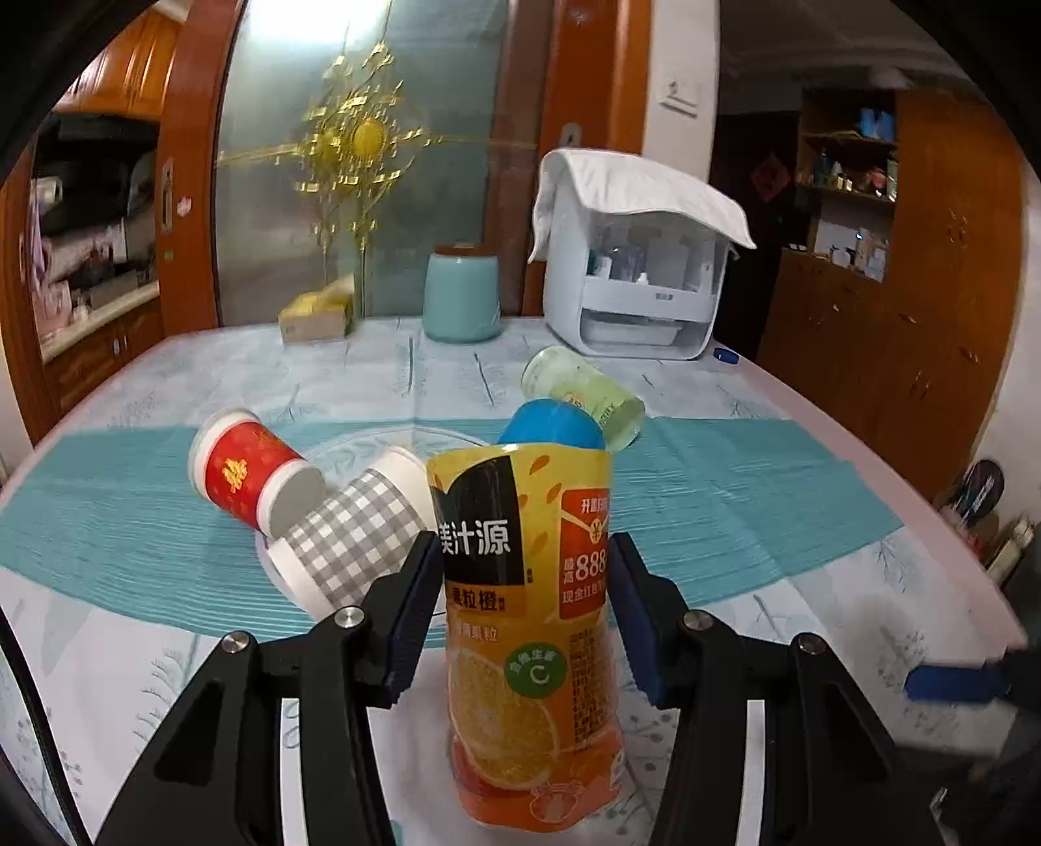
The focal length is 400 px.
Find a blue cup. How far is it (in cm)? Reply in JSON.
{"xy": [554, 427], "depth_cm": 25.0}
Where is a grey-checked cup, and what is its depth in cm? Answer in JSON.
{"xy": [355, 544], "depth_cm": 15.9}
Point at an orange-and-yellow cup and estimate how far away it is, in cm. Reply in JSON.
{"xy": [529, 625], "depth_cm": 9.2}
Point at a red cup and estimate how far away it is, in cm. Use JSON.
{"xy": [251, 472], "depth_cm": 19.1}
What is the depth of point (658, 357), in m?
0.582
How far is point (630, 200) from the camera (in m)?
0.411
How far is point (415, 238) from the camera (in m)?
0.627
